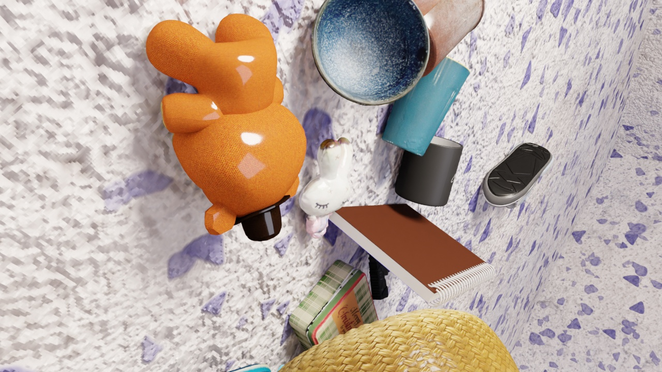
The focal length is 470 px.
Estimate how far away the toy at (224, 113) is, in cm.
36.3
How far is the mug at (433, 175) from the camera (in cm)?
69.8
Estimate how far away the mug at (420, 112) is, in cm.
60.9
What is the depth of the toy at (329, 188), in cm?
53.5
